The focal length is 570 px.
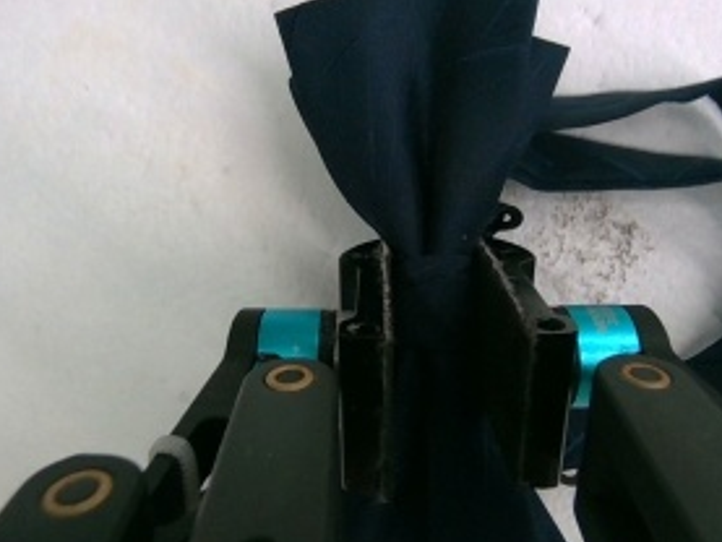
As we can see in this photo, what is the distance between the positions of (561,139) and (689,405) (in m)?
0.06

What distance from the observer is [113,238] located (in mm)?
124

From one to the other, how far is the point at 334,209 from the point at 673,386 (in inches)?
3.03

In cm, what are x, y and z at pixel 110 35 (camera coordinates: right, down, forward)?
(-5.7, -5.3, 12.8)

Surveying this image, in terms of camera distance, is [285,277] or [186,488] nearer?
[186,488]

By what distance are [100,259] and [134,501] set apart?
82 mm

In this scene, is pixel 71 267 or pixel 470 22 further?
pixel 71 267

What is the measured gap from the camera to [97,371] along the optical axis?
122 millimetres

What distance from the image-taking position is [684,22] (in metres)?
0.13

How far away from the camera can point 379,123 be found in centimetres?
9.2

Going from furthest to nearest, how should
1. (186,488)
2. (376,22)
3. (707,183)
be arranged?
1. (707,183)
2. (376,22)
3. (186,488)

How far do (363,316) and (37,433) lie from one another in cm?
8.4

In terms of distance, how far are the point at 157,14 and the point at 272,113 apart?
3.5 cm

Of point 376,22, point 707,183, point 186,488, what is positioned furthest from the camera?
point 707,183

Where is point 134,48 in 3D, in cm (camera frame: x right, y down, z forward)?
(-5.1, -5.0, 12.8)

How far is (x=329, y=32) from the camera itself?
3.63 inches

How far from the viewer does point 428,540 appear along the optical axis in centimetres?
9.5

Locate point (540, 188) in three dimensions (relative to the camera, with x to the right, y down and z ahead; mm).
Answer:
(35, -16, 109)

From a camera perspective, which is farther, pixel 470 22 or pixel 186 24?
pixel 186 24

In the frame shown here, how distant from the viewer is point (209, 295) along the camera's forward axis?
0.12 metres

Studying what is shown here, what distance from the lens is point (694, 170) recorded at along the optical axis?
4.64 inches

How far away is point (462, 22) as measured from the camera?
93 millimetres

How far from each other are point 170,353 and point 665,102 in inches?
4.75
